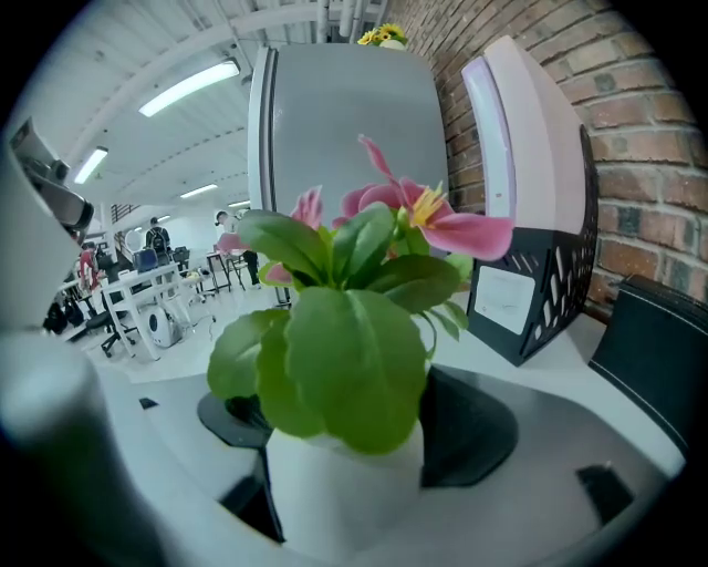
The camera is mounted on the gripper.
Point (433, 154) or point (475, 289), farther from camera? Use a full sentence.
Measured from the camera, the farther of point (433, 154) and point (475, 289) is point (433, 154).
I want to know how far point (480, 334) is from the camera. Use a full sentence.
Point (480, 334) is at a depth of 0.161 m.
Need depth of point (277, 135) from the camera. Use a full sentence.
The camera sees point (277, 135) at a depth of 0.323 m.
Depth to point (277, 183), please. Use a full sentence.
Point (277, 183) lies at roughly 0.361 m from the camera.
